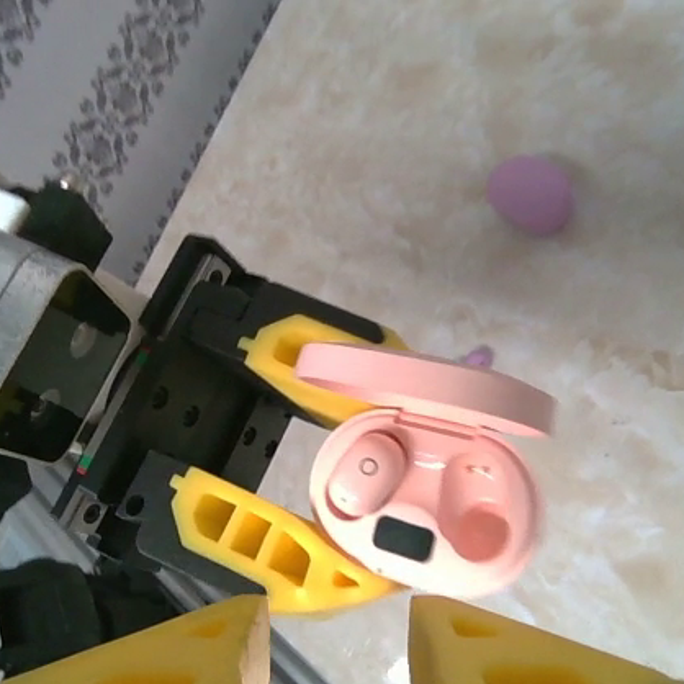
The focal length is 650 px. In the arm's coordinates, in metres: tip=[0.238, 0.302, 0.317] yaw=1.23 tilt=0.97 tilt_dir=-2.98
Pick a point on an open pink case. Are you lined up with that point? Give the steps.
Open pink case: at (454, 511)
Where the gripper would land if lowered vertically: (673, 620)
Offset right in the picture ≈ -0.006 m
Offset up in the picture ≈ 0.024 m
Picture right, in the arm's axes = (cos(yaw), sin(yaw)) = (cos(1.23), sin(1.23)) = (0.334, 0.942)
Picture up, in the arm's axes = (-sin(yaw), cos(yaw)) = (-0.942, 0.334)
Move = offset right * picture right + offset up * picture up = -0.006 * (0.334, 0.942) + 0.024 * (-0.942, 0.334) = (-0.025, 0.002) m
New position = tip + move = (0.238, 0.302) + (-0.025, 0.002) = (0.213, 0.304) m
Distance to move = sqrt((-0.025)^2 + 0.002^2) = 0.025 m
Lined up (within 0.02 m)? 0.025 >= 0.02, so no
